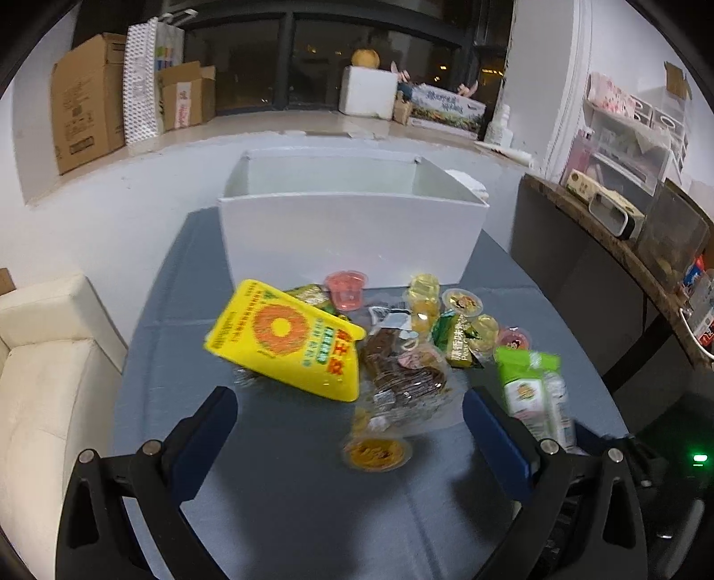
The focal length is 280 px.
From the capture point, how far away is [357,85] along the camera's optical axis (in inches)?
26.02

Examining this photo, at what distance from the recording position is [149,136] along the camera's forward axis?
0.500m

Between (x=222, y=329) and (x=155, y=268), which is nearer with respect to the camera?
(x=222, y=329)

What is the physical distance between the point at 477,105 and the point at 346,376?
102.1 cm

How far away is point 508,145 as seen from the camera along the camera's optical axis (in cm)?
68.9

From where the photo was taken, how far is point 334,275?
29.3cm

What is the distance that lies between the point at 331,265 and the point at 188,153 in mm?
405

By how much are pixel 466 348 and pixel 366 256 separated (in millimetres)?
139

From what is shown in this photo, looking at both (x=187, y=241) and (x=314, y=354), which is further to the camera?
(x=187, y=241)

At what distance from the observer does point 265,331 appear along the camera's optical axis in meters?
0.218

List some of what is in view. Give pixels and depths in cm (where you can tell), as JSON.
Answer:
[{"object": "small green pouch", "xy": [455, 344], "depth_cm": 24.3}, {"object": "dark shelf", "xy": [631, 262]}, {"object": "white open box", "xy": [353, 237], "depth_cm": 26.7}, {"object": "cream sofa", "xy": [40, 388]}, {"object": "yellow bag", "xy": [290, 344], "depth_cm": 22.1}]

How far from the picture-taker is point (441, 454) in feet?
0.636

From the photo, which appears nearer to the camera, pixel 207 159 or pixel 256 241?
pixel 256 241

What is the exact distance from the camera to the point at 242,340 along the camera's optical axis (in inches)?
8.06

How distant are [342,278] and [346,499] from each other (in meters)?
0.211

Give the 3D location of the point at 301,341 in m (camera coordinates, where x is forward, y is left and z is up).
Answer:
(0.227, 0.042, -0.027)

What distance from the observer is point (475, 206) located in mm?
266

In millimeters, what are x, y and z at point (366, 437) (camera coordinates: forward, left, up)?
(170, -10, -86)
